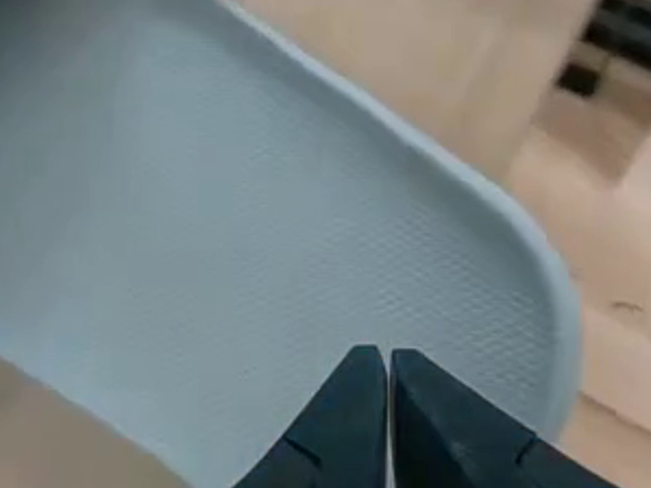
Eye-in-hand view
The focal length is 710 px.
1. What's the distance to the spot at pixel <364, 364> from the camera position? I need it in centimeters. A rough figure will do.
I'd estimate 10cm.
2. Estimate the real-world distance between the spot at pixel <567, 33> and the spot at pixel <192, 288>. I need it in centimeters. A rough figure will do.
10cm or so.
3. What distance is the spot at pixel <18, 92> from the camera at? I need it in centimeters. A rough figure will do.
Around 17cm.
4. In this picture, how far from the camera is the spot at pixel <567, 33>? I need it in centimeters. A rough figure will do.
15cm or so.
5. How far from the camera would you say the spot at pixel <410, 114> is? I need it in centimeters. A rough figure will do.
About 16cm from the camera.
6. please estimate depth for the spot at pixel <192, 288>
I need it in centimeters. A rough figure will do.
Somewhere near 15cm.
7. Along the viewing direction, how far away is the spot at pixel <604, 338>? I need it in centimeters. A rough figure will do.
That's 28cm.
